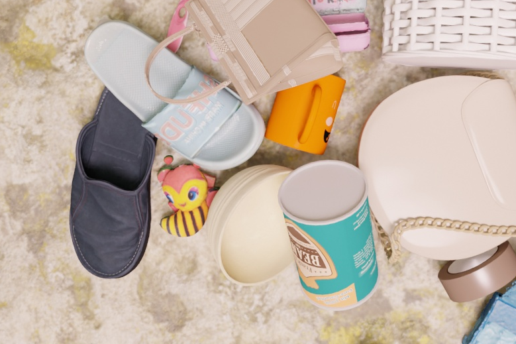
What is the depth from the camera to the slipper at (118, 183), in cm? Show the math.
Opposite edges: (110, 91), (96, 276)
True size across the line of sight ≈ 23.4 cm
Size in pixels = √((110 - 96)² + (276 - 91)²) = 186 px
Focal length ≈ 610 px
Depth = focal length × true size / size in pixels = 610 × 23.4 / 186 = 76.7 cm
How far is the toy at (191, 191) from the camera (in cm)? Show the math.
Opposite edges: (172, 155), (172, 234)
True size across the line of sight ≈ 10.1 cm
Size in pixels = 234 - 155 = 79 px
Depth = focal length × true size / size in pixels = 610 × 10.1 / 79 = 78.0 cm
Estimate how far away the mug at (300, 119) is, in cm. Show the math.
Opposite edges: (332, 74), (308, 153)
True size across the line of sight ≈ 9.9 cm
Size in pixels = √((332 - 308)² + (153 - 74)²) = 83 px
Depth = focal length × true size / size in pixels = 610 × 9.9 / 83 = 72.8 cm
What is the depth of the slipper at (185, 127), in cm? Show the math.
Opposite edges: (85, 41), (254, 153)
True size across the line of sight ≈ 24.1 cm
Size in pixels = √((254 - 85)² + (153 - 41)²) = 203 px
Depth = focal length × true size / size in pixels = 610 × 24.1 / 203 = 72.4 cm
